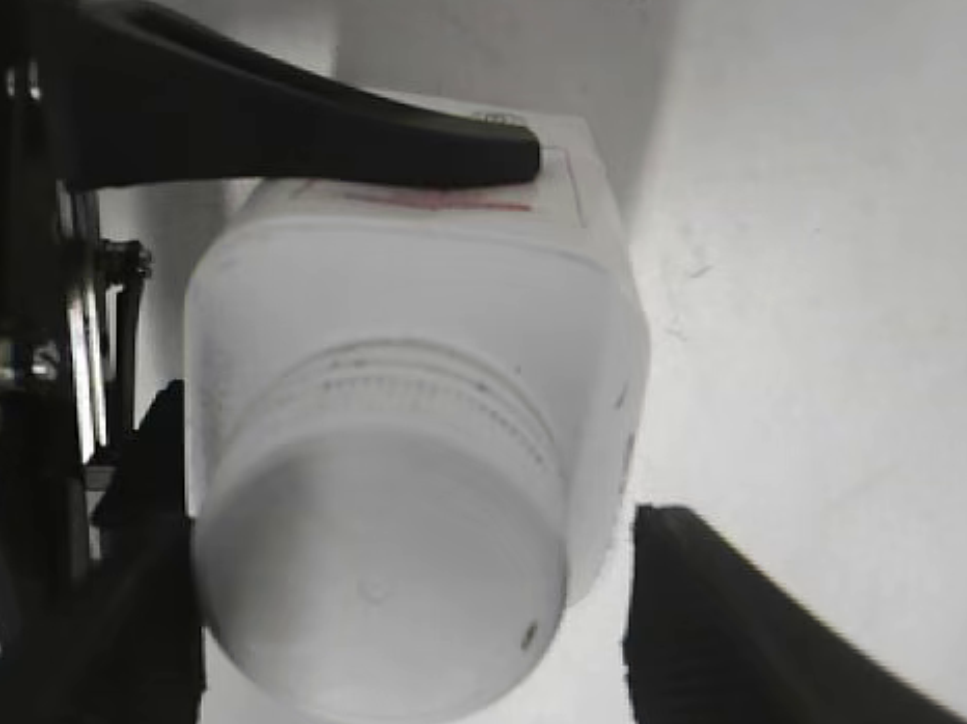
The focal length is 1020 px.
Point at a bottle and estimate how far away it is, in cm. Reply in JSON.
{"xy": [418, 359], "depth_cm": 11.0}
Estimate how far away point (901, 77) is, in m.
0.188
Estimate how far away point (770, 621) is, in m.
0.091
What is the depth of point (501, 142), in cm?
15.6
